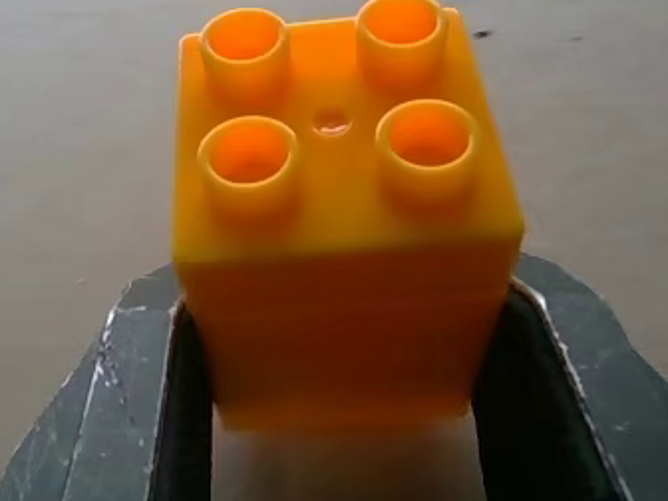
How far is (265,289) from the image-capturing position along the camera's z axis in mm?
76

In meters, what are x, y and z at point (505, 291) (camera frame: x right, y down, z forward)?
(0.017, 0.004, 0.080)

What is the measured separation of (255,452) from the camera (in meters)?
0.096

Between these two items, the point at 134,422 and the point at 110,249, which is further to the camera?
the point at 110,249

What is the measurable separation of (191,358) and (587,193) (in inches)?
3.21

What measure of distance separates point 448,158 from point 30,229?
0.084 meters

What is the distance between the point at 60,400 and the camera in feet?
0.224

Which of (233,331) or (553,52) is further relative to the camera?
(553,52)

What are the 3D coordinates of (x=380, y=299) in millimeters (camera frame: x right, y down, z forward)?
(4, 5, 79)

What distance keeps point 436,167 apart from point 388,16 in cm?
2.3

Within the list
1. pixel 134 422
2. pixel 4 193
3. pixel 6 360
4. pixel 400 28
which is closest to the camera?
pixel 134 422

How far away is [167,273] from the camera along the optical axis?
0.289 feet

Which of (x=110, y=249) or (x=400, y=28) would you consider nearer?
(x=400, y=28)

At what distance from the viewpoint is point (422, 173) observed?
7.1 cm

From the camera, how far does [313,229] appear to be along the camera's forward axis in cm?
7.4

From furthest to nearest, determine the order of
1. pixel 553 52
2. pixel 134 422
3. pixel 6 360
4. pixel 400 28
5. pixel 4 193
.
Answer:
pixel 553 52 → pixel 4 193 → pixel 6 360 → pixel 400 28 → pixel 134 422

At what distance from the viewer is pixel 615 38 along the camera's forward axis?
169mm

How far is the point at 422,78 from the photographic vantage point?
83mm

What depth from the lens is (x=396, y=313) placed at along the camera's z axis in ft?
0.265

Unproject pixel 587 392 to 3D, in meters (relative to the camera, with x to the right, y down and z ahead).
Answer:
(0.022, 0.012, 0.070)

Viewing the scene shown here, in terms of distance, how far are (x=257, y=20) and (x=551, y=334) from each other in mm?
45
